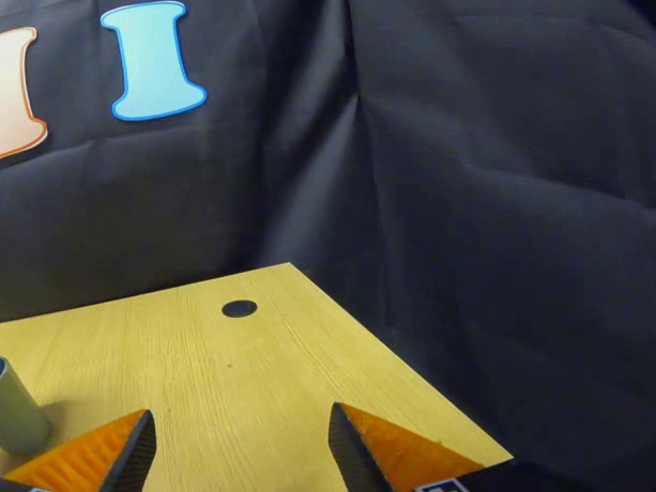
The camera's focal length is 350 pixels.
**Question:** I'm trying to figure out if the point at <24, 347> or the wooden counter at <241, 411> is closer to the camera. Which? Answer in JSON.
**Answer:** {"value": "wooden counter at <241, 411>"}

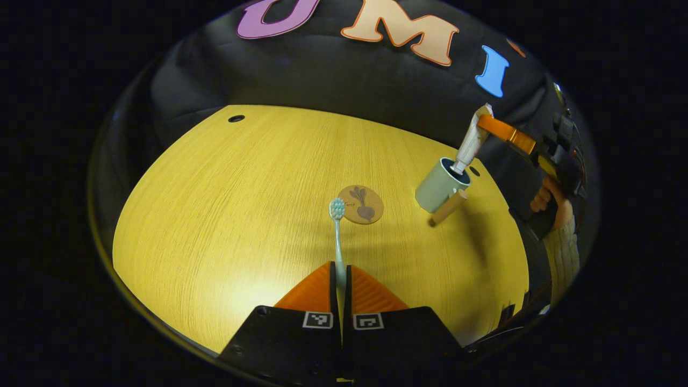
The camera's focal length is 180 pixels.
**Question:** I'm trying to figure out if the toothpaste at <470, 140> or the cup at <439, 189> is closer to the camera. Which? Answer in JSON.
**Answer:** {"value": "toothpaste"}

